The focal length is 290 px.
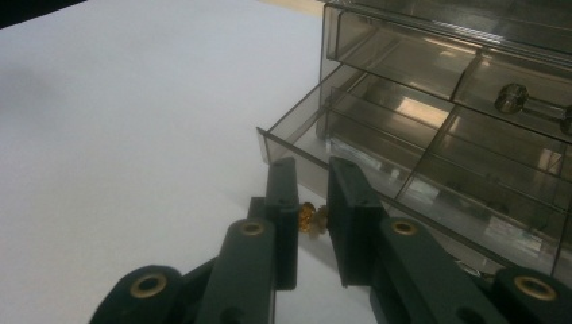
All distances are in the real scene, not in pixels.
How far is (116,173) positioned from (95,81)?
0.146 metres

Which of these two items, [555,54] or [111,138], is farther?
[111,138]

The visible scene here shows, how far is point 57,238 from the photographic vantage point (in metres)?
0.189

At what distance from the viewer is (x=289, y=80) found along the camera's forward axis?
29.8 cm

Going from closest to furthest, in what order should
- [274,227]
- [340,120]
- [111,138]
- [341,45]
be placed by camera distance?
[274,227] → [341,45] → [340,120] → [111,138]

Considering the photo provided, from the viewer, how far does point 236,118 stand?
261mm

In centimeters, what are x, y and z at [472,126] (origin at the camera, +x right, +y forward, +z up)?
(9.9, 15.4, 1.9)

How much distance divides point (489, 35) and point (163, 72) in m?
0.293

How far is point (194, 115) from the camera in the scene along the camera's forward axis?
26.6cm

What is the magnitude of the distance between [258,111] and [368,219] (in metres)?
0.207

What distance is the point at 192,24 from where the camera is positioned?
392 mm

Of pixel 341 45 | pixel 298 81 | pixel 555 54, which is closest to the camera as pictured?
pixel 555 54

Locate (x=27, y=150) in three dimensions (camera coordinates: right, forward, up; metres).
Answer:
(-0.216, 0.244, 0.010)

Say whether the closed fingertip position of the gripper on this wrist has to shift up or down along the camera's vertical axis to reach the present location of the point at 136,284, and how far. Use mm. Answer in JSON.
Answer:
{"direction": "down", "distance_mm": 17}

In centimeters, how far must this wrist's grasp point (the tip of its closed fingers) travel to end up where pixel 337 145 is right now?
12.0

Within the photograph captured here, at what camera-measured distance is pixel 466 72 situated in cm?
14.0

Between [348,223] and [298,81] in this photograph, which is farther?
[298,81]

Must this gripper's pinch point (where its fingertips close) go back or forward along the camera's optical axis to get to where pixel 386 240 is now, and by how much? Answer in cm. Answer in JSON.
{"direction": "back", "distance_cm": 4.7}

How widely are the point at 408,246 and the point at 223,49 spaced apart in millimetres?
334

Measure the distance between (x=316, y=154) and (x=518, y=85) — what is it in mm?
130

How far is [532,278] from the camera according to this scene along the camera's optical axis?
57 mm

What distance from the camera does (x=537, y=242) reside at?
170mm

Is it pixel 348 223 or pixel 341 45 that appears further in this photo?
pixel 341 45

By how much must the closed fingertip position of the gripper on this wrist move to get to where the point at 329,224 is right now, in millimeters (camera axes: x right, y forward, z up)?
(5, -18, -14)

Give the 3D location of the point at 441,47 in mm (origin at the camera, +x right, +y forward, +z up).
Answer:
(76, 141, 55)

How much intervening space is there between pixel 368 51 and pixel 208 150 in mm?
140

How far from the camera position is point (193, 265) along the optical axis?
17.4cm
